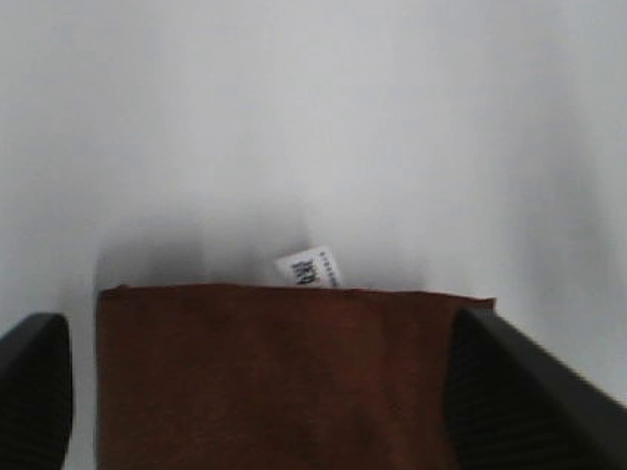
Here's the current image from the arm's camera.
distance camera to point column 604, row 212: 42.7 centimetres
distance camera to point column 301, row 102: 36.3 centimetres
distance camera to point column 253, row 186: 34.6 centimetres
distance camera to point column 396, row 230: 37.3 centimetres
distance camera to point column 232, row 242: 33.9 centimetres
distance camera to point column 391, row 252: 37.1 centimetres
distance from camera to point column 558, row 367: 10.2 centimetres
